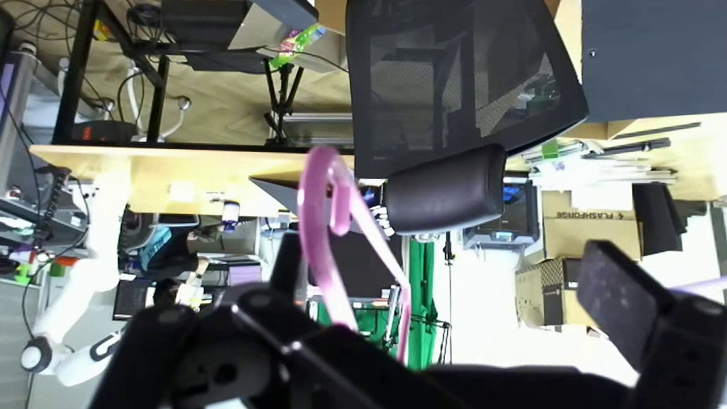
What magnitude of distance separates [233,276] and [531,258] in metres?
2.42

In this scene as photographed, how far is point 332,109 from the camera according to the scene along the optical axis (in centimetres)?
300.6

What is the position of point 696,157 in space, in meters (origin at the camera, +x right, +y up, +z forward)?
(2.214, 0.312, 3.440)

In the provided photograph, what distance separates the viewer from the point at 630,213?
374.7 centimetres

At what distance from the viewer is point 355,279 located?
107.10 inches

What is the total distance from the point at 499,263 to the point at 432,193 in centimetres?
357.5

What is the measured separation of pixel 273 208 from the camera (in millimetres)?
2207

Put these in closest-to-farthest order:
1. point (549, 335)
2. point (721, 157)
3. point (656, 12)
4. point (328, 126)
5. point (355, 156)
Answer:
point (656, 12)
point (355, 156)
point (328, 126)
point (721, 157)
point (549, 335)

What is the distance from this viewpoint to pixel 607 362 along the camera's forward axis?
4042mm

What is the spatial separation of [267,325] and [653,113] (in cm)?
89.9

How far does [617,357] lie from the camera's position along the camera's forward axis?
4019 mm

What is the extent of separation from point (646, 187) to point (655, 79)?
340.6cm

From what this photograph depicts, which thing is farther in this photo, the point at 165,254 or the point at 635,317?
the point at 165,254

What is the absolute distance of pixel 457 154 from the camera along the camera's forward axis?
3.201 ft

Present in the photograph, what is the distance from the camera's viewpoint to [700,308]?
0.12 m

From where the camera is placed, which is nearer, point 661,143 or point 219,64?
point 219,64

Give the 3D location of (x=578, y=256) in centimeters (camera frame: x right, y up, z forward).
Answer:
(153.8, -37.0, 369.8)

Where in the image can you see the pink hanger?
(315,249)
